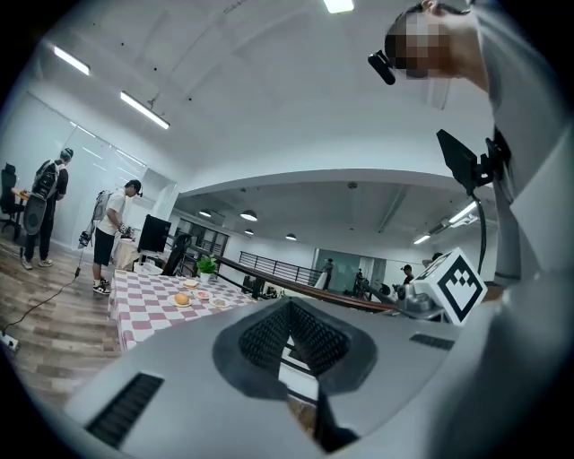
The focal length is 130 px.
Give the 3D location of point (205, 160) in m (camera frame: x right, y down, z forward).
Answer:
(-2.108, -1.848, 2.946)

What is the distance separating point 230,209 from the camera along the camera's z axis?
6.372m

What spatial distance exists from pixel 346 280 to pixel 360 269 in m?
0.889

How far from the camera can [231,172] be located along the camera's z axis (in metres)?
2.094

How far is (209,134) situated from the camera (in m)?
2.718

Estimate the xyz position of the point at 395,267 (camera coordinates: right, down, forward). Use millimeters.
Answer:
(4968, 1674, 5214)

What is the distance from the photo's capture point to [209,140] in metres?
2.909

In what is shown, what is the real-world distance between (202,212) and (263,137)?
445.8 centimetres

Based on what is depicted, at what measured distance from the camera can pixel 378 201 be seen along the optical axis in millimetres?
3712

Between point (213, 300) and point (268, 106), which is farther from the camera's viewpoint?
point (268, 106)

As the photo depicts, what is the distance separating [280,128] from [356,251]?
5.844 meters

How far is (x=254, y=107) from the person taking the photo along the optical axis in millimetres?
2008

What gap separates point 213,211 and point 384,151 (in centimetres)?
628.2

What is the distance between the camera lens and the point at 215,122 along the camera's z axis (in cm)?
239.2

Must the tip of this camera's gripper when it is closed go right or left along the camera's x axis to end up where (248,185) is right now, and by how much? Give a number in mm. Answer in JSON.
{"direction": "left", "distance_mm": 616}

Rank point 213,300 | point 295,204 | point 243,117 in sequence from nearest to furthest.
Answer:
point 213,300, point 243,117, point 295,204

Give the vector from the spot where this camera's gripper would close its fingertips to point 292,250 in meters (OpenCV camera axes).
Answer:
(0.258, 0.943, 6.892)

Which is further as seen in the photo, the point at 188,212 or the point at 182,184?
the point at 188,212

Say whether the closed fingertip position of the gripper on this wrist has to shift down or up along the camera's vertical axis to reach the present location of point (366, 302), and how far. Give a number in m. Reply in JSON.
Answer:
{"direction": "down", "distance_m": 0.517}

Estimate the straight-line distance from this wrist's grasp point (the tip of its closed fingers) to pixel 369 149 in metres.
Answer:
1.631

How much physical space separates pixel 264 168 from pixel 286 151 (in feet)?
1.227

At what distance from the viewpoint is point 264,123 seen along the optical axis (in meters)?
2.222

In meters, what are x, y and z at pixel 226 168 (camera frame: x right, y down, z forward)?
(-1.125, -1.170, 2.235)

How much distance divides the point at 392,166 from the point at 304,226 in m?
5.837

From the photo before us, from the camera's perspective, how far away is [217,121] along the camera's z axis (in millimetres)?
2367

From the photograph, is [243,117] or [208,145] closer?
[243,117]

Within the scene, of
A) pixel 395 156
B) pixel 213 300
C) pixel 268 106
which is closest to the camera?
pixel 213 300
